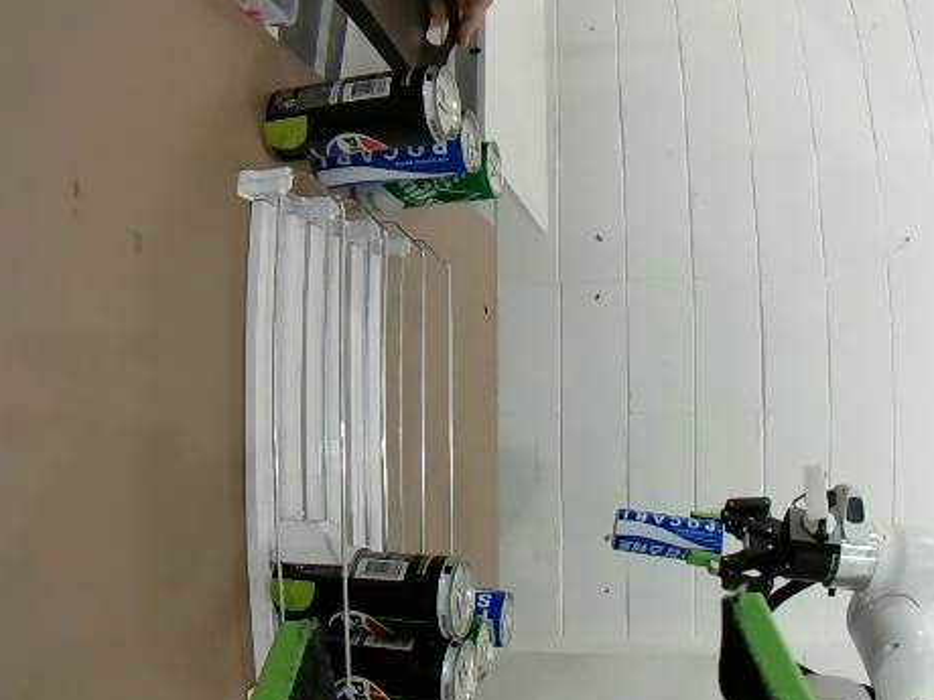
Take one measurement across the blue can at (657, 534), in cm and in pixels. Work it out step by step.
Physical size ≈ 13.2 cm
Edge pixels: (613, 529), (724, 543)
Apparent size = √((724 − 613)² + (543 − 529)²) = 112 px
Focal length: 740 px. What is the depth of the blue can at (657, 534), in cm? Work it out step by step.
Depth = focal length × physical size / apparent size = 740 × 13.2 / 112 = 87.2 cm
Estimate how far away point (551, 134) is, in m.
2.20
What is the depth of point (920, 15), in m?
1.98
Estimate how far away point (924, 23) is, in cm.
198.1
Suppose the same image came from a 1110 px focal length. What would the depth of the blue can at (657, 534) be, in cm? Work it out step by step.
Depth = focal length × physical size / apparent size = 1110 × 13.2 / 112 = 130.8 cm
